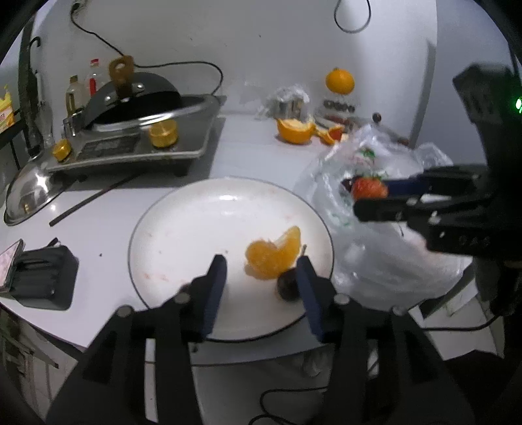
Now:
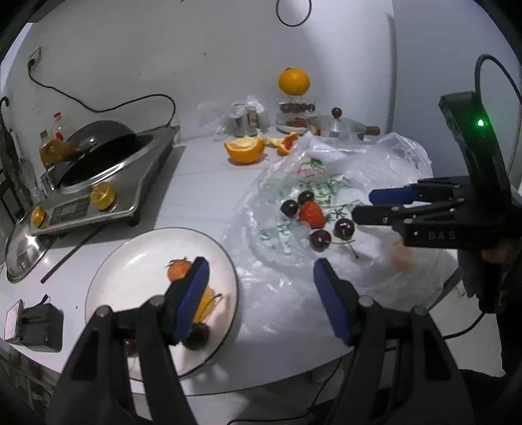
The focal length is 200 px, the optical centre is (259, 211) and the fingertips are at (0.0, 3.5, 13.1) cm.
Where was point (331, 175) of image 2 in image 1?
[375, 168]
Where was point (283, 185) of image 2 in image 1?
[340, 166]
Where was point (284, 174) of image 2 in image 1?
[341, 157]
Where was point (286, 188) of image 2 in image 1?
[341, 170]
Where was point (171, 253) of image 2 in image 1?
[238, 203]
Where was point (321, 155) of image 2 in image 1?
[375, 148]
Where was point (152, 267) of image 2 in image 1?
[215, 215]
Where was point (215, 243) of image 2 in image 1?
[295, 198]
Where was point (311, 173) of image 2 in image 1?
[361, 162]
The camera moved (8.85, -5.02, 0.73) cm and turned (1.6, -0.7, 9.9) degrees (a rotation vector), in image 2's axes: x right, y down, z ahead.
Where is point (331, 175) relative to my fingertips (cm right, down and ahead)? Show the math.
In image 1: (375, 168)
Lens distortion: too large to triangulate
Estimated depth ≈ 33.5 cm
Right of the camera ≈ 12.8 cm
Down from the camera ≈ -6.3 cm
From the fingertips = (right, down, depth) - fingertips = (12.8, -6.3, 33.5) - (0.0, 3.5, 13.1) = (12.8, -9.8, 20.4) cm
Between the fingers? no
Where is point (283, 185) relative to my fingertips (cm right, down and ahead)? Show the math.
In image 1: (340, 166)
Lens distortion: too large to triangulate
Estimated depth ≈ 29.9 cm
Right of the camera = (x - centre x) · depth / focal length = (283 - 259) · 29.9 / 200 = 3.6 cm
Down from the camera = (y - centre y) · depth / focal length = (185 - 211) · 29.9 / 200 = -3.9 cm
From the fingertips = (right, down, depth) - fingertips = (3.6, -3.9, 29.9) - (0.0, 3.5, 13.1) = (3.6, -7.4, 16.8) cm
Between the fingers? no
